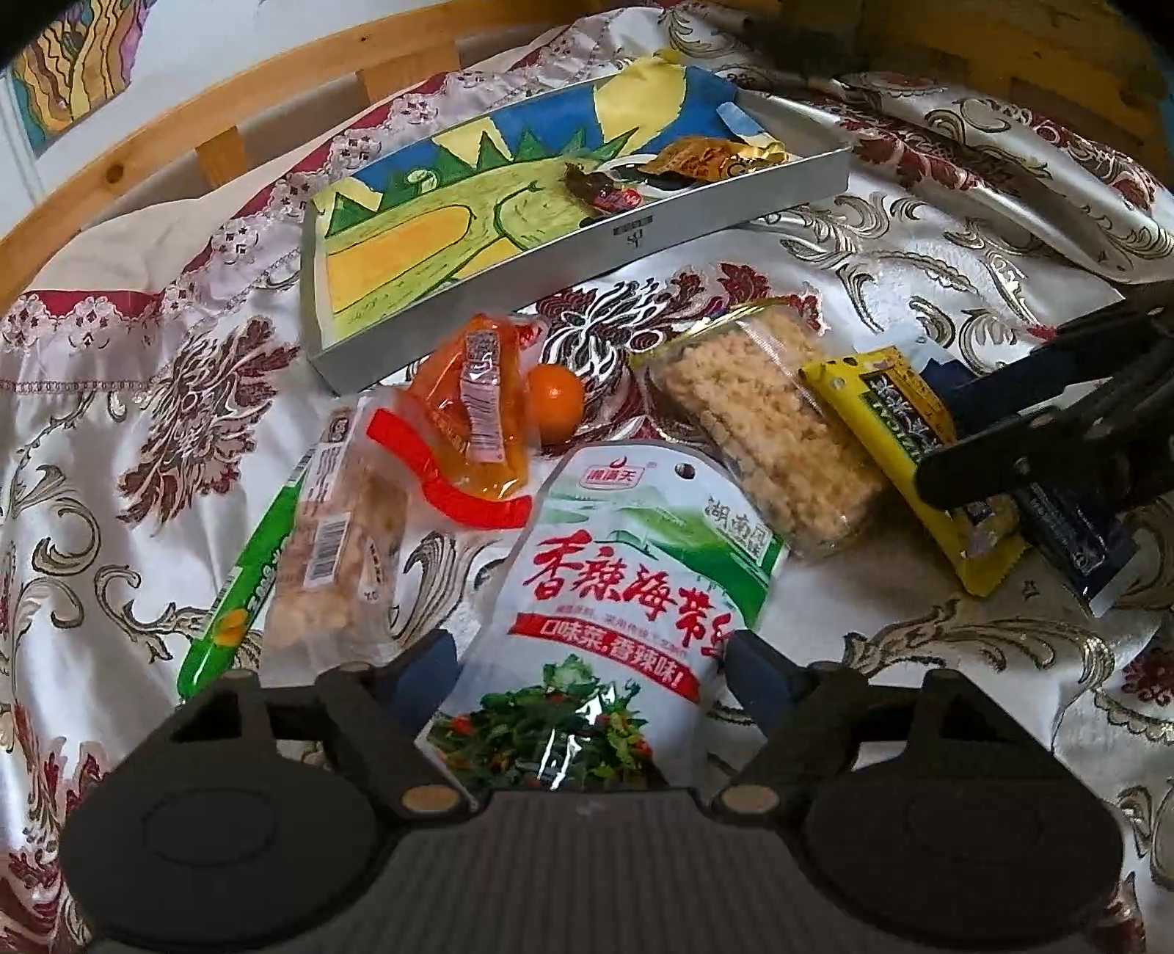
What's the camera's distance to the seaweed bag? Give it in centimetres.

approx. 15.5 centimeters

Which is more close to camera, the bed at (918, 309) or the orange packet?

the orange packet

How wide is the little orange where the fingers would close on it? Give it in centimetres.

approx. 2.3 centimeters

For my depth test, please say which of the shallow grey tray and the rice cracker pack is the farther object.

the shallow grey tray

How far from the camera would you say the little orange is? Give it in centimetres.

approx. 22.0 centimeters

